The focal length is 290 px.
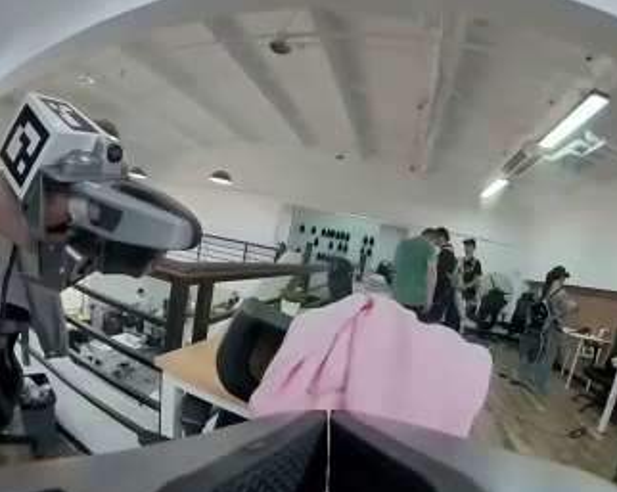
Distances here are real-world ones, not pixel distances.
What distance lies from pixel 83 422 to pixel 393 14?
3738mm

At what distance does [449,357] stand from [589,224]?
195.38 inches

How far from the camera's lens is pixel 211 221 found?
16.842 ft

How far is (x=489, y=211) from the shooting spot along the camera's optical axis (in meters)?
4.611

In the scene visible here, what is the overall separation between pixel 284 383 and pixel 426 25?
3.171 m

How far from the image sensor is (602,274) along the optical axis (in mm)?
2739

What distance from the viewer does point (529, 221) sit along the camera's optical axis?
4441mm

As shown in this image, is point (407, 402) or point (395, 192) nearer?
point (407, 402)

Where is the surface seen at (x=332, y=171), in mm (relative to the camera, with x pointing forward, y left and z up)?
(5064, -413, 1329)

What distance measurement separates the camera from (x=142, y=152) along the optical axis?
17.846ft

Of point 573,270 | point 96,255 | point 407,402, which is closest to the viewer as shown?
point 407,402

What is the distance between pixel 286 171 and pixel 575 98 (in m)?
4.335

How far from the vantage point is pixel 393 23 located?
7.722ft

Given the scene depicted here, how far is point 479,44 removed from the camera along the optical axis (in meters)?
2.215

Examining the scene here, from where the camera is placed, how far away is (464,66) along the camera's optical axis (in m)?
2.619

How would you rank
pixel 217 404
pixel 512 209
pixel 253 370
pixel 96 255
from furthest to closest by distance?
1. pixel 512 209
2. pixel 217 404
3. pixel 253 370
4. pixel 96 255

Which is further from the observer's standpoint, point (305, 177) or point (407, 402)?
point (305, 177)

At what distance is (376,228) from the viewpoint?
191.93 inches

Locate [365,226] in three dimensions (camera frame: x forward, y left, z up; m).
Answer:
(4.919, -0.968, 0.337)

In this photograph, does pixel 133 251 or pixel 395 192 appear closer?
pixel 133 251

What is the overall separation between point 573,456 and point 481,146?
14.337ft

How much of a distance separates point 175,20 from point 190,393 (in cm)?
169.0

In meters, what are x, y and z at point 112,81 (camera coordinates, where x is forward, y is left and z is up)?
(3.995, 3.224, 2.719)
